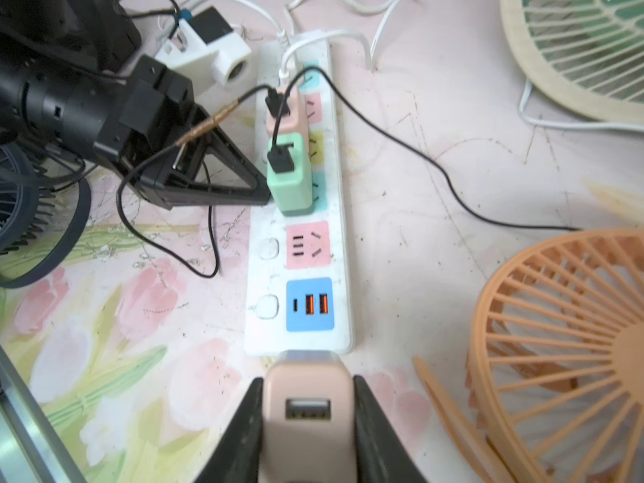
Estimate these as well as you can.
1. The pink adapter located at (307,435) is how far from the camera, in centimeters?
The pink adapter located at (307,435) sits about 7.7 centimeters away.
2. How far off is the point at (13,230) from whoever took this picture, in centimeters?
23.4 centimeters, roughly.
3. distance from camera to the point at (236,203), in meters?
0.215 meters.
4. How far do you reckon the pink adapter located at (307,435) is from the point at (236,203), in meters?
The distance is about 0.173 meters.
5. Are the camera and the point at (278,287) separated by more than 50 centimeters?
no
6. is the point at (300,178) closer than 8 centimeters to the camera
no
